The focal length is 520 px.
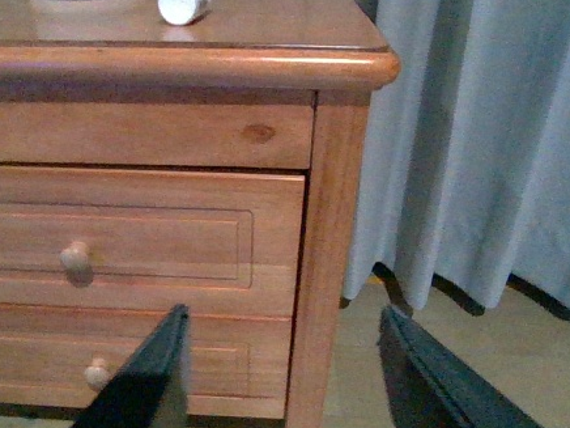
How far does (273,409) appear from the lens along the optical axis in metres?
0.577

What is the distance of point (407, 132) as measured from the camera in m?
0.796

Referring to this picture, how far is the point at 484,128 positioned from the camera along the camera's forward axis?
2.570ft

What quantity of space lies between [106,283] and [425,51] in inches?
20.85

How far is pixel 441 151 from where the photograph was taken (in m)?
0.757

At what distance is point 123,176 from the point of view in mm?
413

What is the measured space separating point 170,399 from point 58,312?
1.511 ft

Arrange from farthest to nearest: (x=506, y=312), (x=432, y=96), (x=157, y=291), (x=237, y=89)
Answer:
(x=506, y=312)
(x=432, y=96)
(x=157, y=291)
(x=237, y=89)

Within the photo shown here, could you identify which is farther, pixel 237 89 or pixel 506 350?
pixel 506 350

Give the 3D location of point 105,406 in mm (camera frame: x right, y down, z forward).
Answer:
(-25, 27, 70)

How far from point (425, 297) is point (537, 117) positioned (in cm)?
32.4

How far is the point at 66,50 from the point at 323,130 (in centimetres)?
19.3

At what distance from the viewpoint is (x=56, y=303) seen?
483mm

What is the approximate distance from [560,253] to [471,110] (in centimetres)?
32.8

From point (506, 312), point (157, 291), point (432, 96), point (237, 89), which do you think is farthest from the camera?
point (506, 312)

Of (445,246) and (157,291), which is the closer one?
(157,291)

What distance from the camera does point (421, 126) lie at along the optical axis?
79.0 cm

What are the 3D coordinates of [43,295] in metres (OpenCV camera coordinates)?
(-0.230, 0.077, 0.479)

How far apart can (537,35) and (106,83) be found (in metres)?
0.603

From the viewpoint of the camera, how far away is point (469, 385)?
7.9 centimetres

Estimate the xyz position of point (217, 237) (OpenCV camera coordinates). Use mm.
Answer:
(-59, 20, 448)

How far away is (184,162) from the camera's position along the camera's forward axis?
0.406 metres
